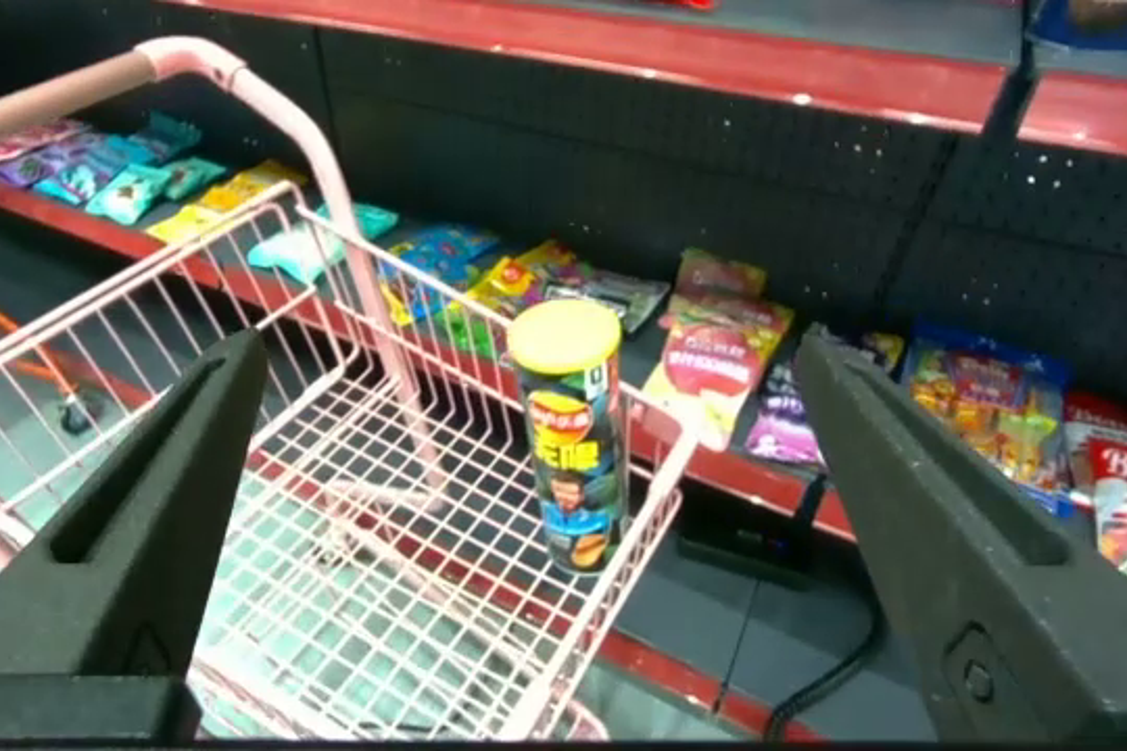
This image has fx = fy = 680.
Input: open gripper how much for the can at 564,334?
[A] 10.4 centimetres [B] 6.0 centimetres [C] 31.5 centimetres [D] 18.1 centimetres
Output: B
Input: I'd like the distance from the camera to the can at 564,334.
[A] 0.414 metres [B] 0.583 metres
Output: A
